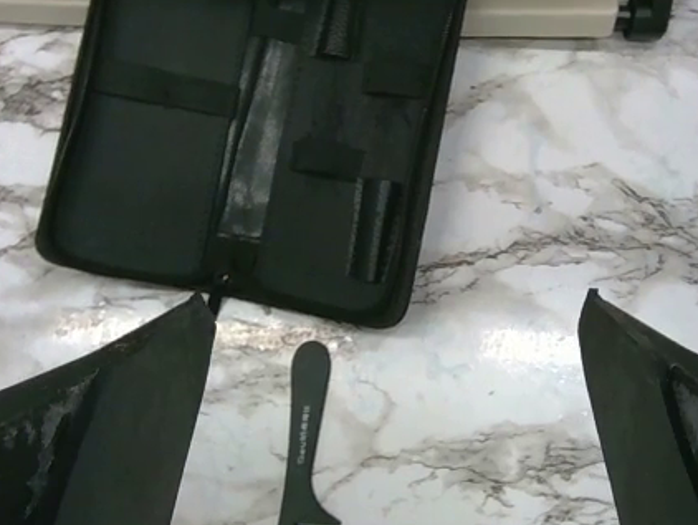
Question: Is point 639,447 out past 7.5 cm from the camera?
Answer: yes

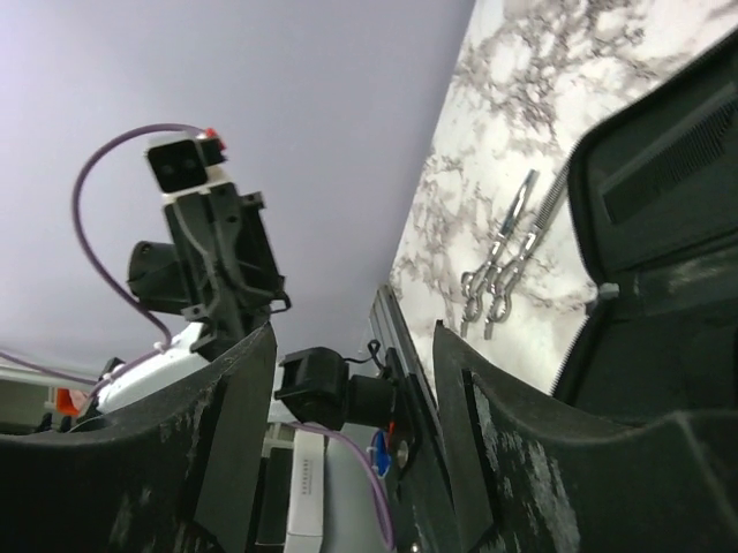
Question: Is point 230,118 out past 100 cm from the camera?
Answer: no

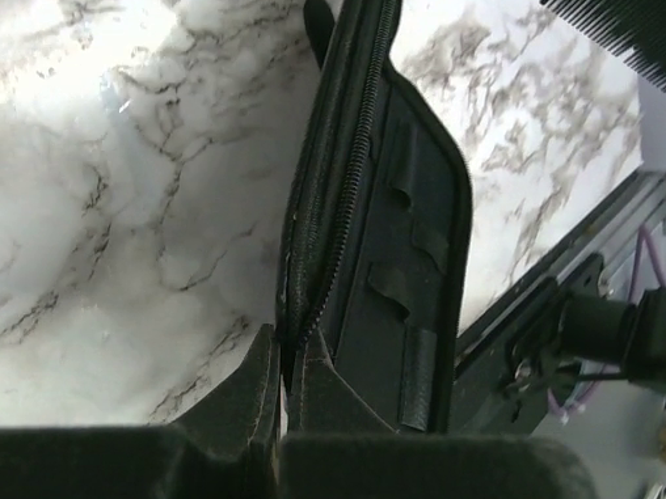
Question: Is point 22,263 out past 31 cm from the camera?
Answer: no

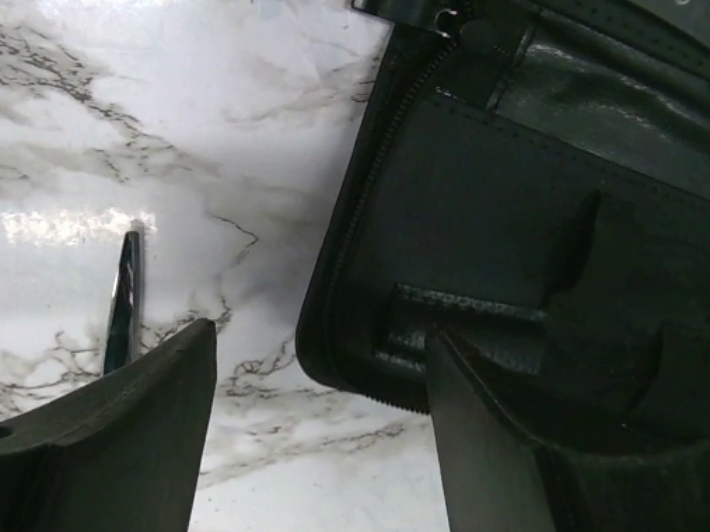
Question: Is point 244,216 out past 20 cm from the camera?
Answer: no

